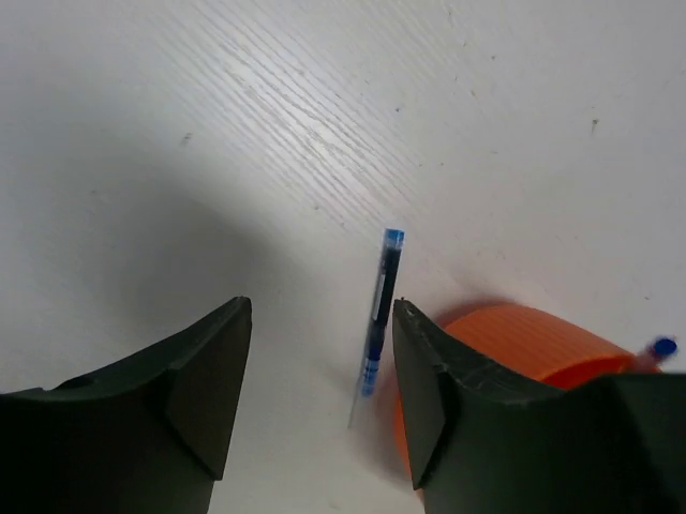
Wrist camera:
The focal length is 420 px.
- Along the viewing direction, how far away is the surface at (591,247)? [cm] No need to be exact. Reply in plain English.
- From the lens, the surface at (591,247) is about 29 centimetres away.
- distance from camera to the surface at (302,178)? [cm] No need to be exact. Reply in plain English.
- The range from the camera to the surface at (302,178) is 23 centimetres.
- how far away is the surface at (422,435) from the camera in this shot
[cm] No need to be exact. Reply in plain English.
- Along the camera's viewing axis, the surface at (422,435) is 10 centimetres out.
